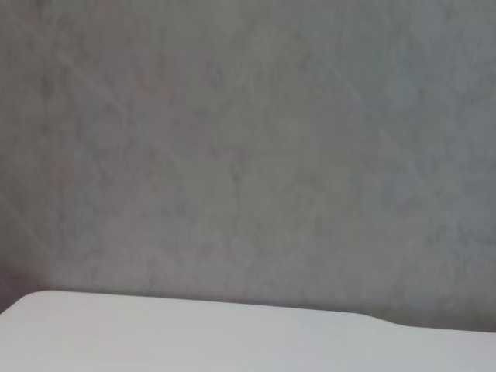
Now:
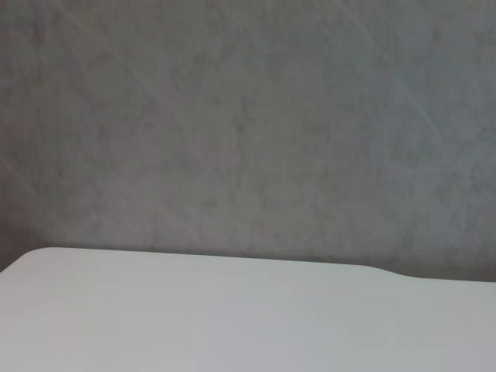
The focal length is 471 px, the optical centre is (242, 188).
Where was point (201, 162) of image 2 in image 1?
[198, 209]
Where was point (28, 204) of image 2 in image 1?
[28, 247]
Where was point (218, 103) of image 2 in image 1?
[216, 153]
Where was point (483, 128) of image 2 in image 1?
[470, 181]
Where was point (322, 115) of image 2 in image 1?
[315, 166]
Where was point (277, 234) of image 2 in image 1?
[270, 281]
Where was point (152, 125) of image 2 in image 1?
[151, 173]
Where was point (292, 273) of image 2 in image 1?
[285, 320]
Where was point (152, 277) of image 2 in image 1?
[146, 322]
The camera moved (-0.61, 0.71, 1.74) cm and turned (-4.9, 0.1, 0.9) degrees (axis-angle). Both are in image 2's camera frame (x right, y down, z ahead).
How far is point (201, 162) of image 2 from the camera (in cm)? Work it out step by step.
In image 1: (198, 209)
Lens distortion: small
With the camera's turn undone = (198, 209) rotated by (4.9, -0.1, -0.9) degrees = (197, 169)
Shift in y = 169 - 162 = 7 px, too small to triangulate
Depth ≈ 52.1 cm
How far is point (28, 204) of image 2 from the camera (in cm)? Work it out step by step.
In image 1: (28, 247)
Lens distortion: small
With the camera's turn undone = (28, 247) rotated by (4.9, -0.1, -0.9) degrees = (29, 210)
Shift in y = 210 - 204 = 6 px, too small to triangulate
Depth ≈ 54.5 cm
